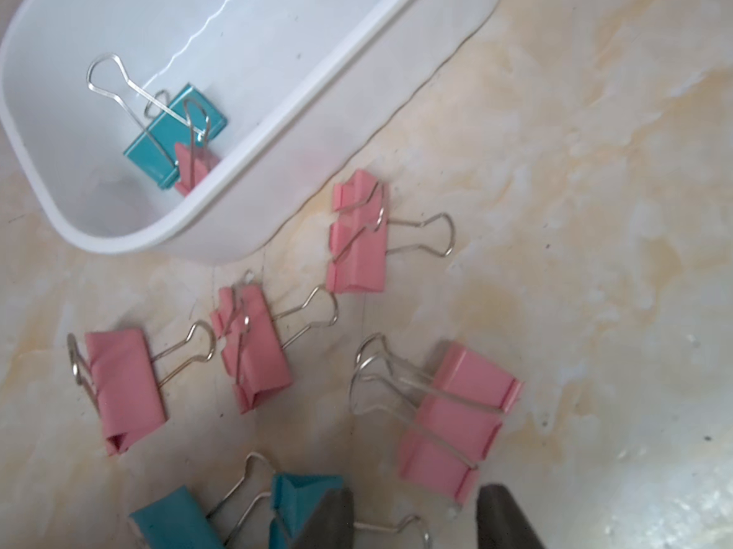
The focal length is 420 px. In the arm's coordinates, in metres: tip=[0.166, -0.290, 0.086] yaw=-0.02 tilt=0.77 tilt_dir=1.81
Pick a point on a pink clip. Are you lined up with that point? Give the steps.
Pink clip: pixel (471, 390)
Where the gripper would land if it went straight down: (451, 466)
Gap right in the picture ≈ 0.009 m
Gap up in the picture ≈ 0.026 m
Picture right, in the arm's axes = (cos(yaw), sin(yaw)) = (cos(-0.02), sin(-0.02)) = (1.000, -0.020)
Picture up, in the arm's axes = (-sin(yaw), cos(yaw)) = (0.020, 1.000)
Move = gap right * picture right + gap up * picture up = 0.009 * (1.000, -0.020) + 0.026 * (0.020, 1.000) = (0.010, 0.026) m
Target = tip + move = (0.166, -0.290) + (0.010, 0.026) = (0.176, -0.264) m
Distance to move = sqrt(0.010^2 + 0.026^2) = 0.028 m
Lined up (within 0.02 m)? 0.028 >= 0.02, so no
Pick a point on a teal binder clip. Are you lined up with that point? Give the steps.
Teal binder clip: pixel (152, 149)
Where the gripper would land if it went straight down: (451, 466)
Gap right in the picture ≈ -0.159 m
Gap up in the picture ≈ 0.147 m
Picture right, in the arm's axes = (cos(yaw), sin(yaw)) = (cos(-0.02), sin(-0.02)) = (1.000, -0.020)
Picture up, in the arm's axes = (-sin(yaw), cos(yaw)) = (0.020, 1.000)
Move = gap right * picture right + gap up * picture up = -0.159 * (1.000, -0.020) + 0.147 * (0.020, 1.000) = (-0.156, 0.150) m
Target = tip + move = (0.166, -0.290) + (-0.156, 0.150) = (0.010, -0.140) m
Distance to move = sqrt((-0.156)^2 + 0.150^2) = 0.216 m
Lined up (within 0.02 m)? 0.216 >= 0.02, so no
